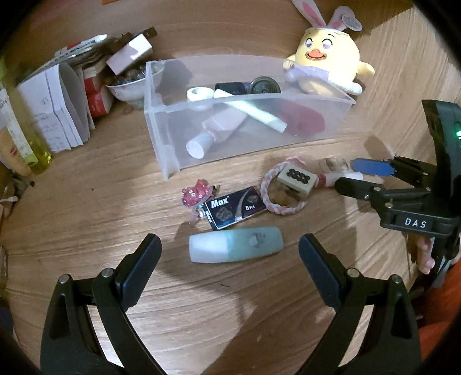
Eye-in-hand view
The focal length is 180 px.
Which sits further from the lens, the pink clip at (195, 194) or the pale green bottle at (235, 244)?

the pink clip

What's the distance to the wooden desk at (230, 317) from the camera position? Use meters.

0.102 meters

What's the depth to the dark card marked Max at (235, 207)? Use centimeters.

14.8 centimeters

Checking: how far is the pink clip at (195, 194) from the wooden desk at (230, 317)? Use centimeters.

10.7 centimeters

